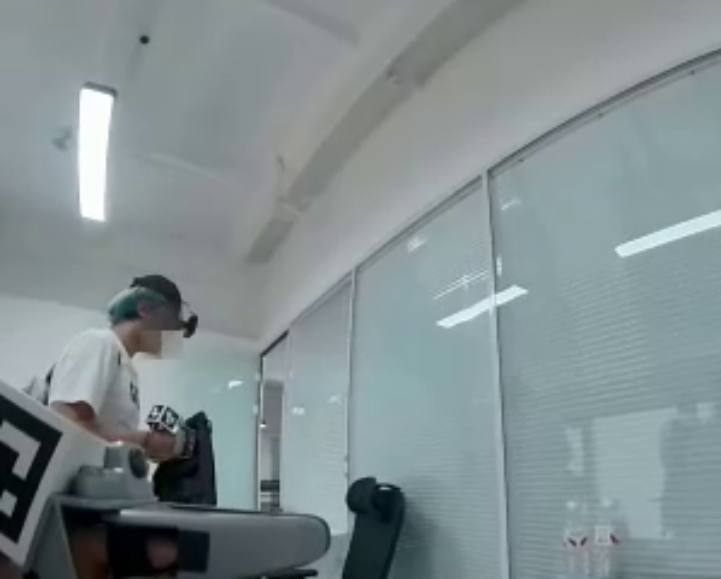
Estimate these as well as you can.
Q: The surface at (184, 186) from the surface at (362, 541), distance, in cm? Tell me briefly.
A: The surface at (184, 186) and the surface at (362, 541) are 306.1 cm apart.
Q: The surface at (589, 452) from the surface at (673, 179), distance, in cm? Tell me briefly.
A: The surface at (589, 452) and the surface at (673, 179) are 86.7 cm apart.
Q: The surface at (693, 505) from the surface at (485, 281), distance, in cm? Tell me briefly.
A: The surface at (693, 505) and the surface at (485, 281) are 105.8 cm apart.
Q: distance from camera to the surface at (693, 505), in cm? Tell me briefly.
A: From the lens, the surface at (693, 505) is about 50.6 cm away.
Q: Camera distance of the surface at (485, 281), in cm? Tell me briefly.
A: The camera is separated from the surface at (485, 281) by 138.0 cm.
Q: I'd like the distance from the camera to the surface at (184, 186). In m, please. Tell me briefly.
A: The surface at (184, 186) has a depth from the camera of 3.235 m.
